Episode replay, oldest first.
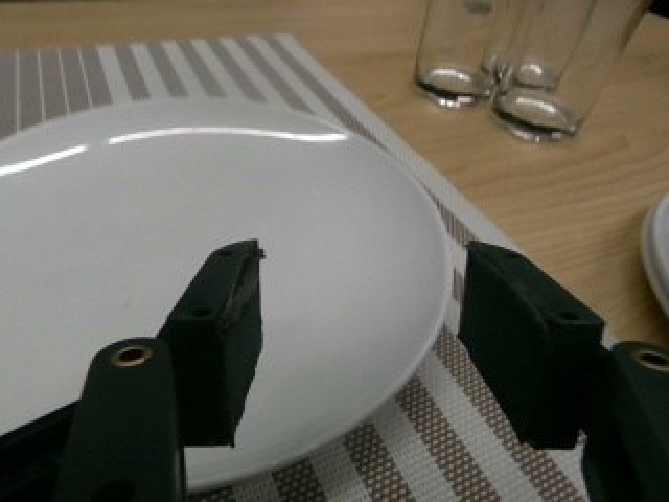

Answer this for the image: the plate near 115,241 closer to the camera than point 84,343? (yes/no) No
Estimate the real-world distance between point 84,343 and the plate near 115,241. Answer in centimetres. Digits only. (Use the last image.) 4.9
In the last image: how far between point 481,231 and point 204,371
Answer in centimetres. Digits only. 17.5
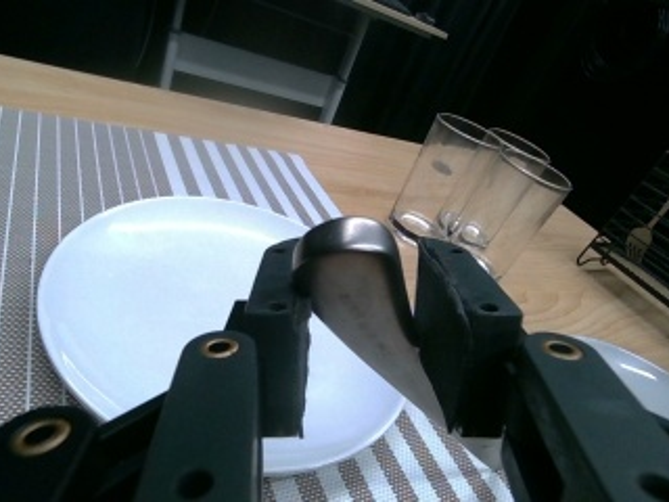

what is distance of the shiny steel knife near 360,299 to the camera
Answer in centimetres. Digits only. 9.2
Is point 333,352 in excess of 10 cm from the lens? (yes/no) Yes
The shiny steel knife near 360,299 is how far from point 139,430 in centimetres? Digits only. 4.7
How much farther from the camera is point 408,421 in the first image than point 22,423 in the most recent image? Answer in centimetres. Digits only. 8.9
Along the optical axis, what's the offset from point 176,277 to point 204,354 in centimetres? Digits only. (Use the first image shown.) -10.0
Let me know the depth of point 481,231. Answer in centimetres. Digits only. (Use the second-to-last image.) 21.7
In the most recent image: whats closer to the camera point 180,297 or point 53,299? point 53,299
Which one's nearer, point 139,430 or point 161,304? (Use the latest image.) point 139,430
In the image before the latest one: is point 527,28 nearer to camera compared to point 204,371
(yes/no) No
